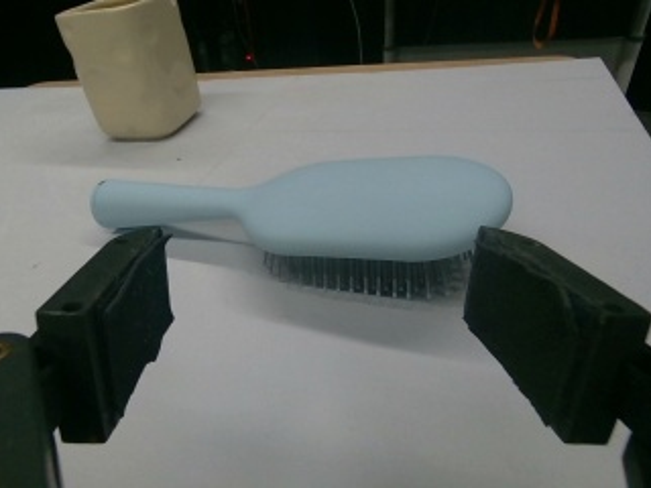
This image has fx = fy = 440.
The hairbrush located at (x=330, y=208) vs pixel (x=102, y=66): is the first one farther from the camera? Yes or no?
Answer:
no
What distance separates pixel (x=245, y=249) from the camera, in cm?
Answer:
That's 23.8 centimeters.
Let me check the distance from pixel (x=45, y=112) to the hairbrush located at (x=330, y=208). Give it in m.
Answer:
It's about 0.465 meters.
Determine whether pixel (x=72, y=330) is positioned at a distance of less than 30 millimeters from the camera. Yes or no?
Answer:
no
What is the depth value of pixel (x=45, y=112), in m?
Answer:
0.487 meters or so.
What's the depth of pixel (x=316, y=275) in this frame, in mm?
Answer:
Somewhere near 217 millimeters.
